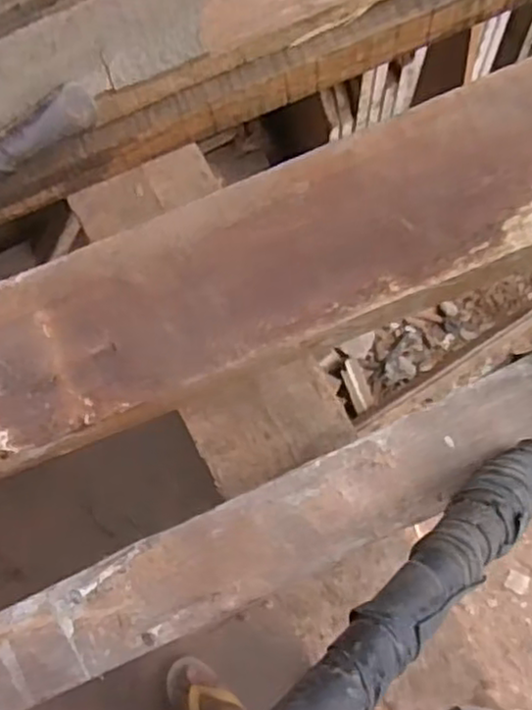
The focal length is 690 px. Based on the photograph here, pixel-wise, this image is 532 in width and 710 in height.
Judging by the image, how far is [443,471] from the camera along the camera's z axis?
0.36 metres

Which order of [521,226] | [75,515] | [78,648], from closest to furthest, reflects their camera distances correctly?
[78,648], [521,226], [75,515]

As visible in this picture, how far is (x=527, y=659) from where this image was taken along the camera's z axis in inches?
47.04

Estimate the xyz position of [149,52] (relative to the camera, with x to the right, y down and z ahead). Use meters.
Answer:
(-0.074, -0.184, 0.477)

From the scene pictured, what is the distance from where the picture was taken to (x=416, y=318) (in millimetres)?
1359

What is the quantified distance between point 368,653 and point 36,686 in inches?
8.40

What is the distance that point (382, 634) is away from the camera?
0.23 meters

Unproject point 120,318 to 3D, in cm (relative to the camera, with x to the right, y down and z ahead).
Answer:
(-9.3, -2.0, 45.2)

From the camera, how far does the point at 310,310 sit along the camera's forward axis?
0.45m

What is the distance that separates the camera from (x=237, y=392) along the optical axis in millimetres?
492

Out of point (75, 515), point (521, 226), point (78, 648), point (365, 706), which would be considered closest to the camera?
point (365, 706)

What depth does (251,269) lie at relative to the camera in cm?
44.9

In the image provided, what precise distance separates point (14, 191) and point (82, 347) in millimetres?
129

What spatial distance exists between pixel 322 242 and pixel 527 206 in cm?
12.6

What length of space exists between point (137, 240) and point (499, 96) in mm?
242

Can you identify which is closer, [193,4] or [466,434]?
[466,434]

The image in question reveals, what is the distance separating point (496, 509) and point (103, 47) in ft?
1.22

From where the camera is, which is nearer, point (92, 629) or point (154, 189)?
point (92, 629)

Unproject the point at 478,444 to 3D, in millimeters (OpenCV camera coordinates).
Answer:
(112, 50, 366)

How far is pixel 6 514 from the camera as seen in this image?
1.29 metres

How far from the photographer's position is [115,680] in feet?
3.84

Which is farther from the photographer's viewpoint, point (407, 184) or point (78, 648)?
point (407, 184)

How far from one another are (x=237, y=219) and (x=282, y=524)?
20.1 centimetres
